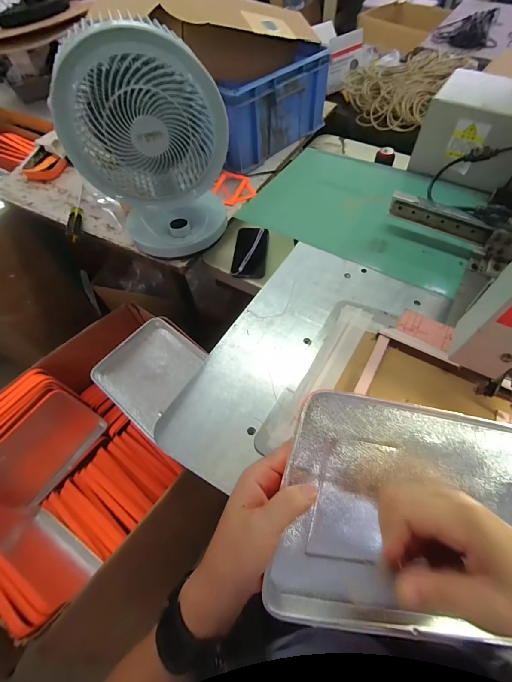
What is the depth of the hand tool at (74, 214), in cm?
67.1
